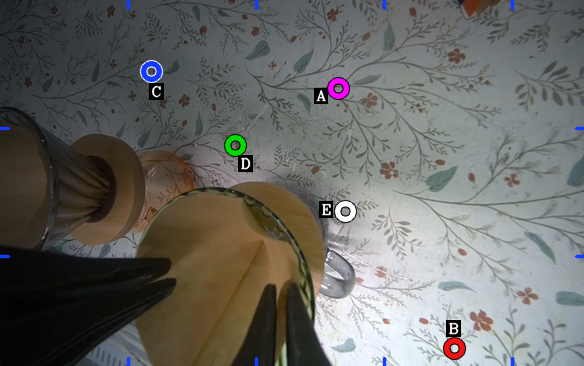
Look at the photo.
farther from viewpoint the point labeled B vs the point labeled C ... the point labeled C
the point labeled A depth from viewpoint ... 9.4 inches
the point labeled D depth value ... 10.6 inches
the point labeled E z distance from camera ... 9.3 inches
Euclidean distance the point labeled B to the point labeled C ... 19.3 inches
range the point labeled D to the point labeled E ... 6.2 inches
